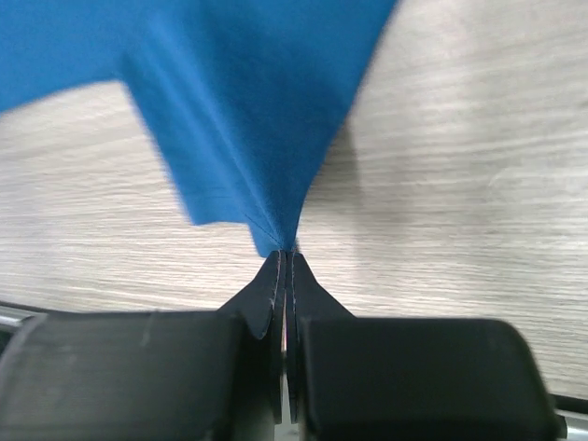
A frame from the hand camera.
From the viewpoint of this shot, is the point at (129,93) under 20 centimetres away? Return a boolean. false
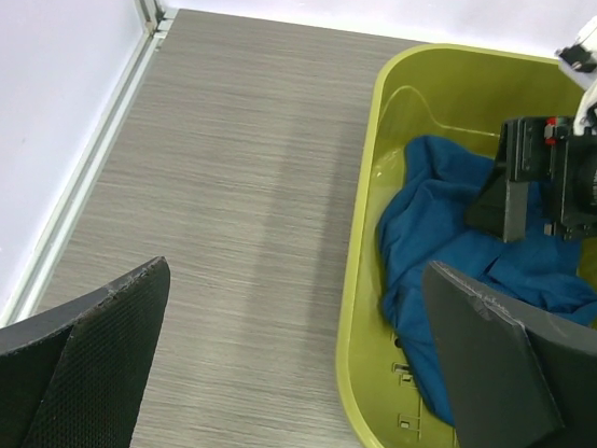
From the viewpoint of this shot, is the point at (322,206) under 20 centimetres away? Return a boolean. false
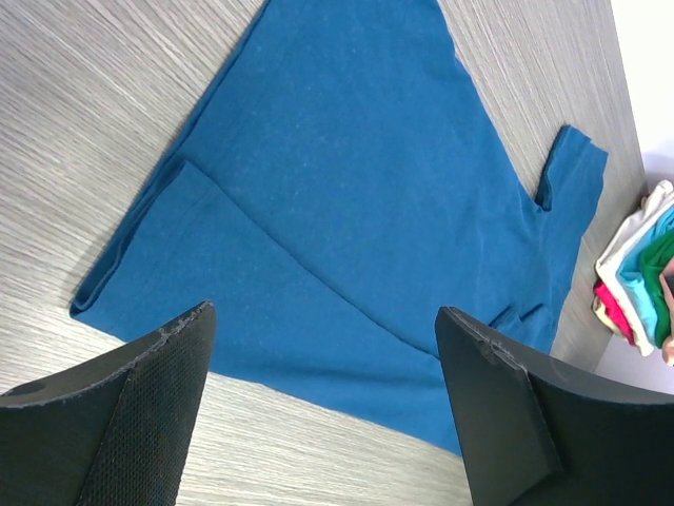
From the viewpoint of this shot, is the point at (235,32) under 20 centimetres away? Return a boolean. false
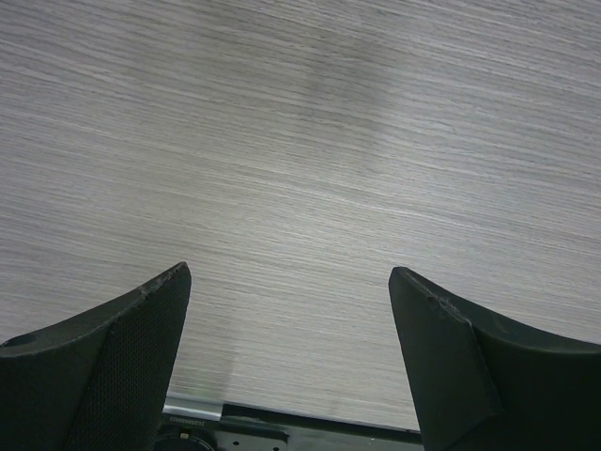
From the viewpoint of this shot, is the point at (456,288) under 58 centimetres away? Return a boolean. true
